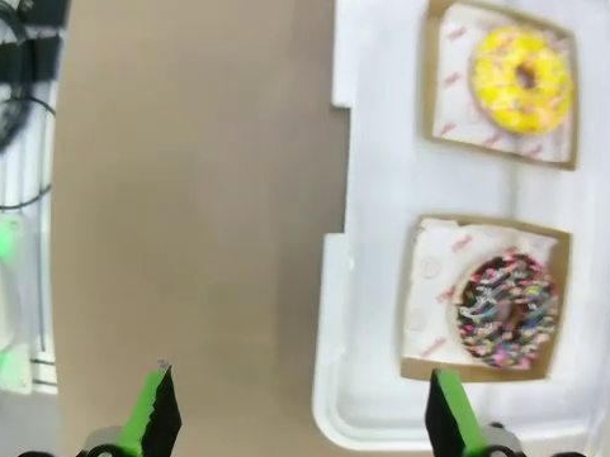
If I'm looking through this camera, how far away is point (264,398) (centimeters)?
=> Around 37.6 cm.
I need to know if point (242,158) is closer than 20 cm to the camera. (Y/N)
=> N
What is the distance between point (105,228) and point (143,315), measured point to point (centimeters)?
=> About 8.1 cm, straight-line.
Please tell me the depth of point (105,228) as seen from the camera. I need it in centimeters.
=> Roughly 36.4 cm from the viewpoint.
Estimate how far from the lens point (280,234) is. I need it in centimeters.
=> That's 37.0 cm.
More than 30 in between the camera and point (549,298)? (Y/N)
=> N
